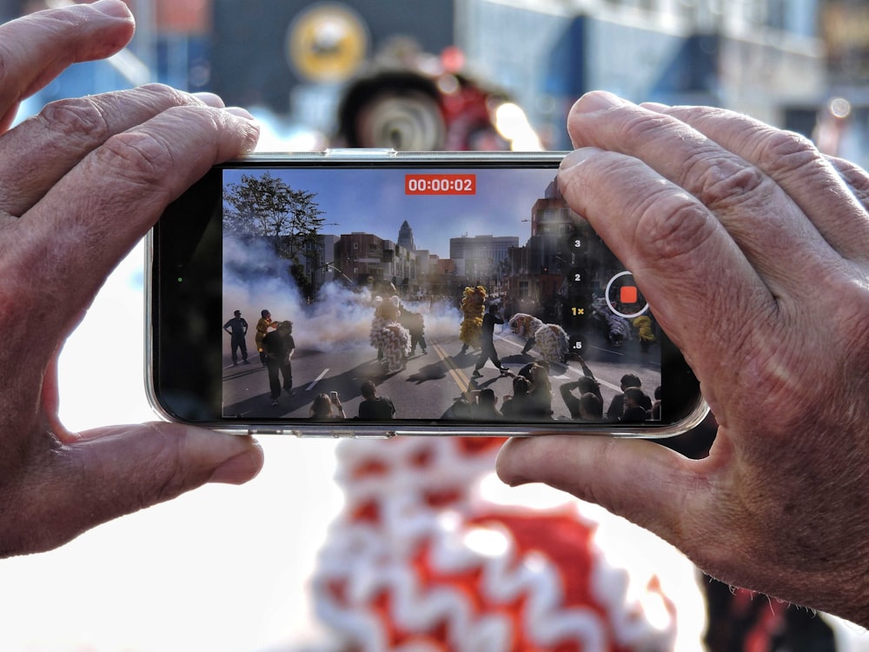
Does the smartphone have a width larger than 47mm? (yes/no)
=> yes
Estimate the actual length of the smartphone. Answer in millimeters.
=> 146
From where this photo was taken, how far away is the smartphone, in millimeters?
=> 342
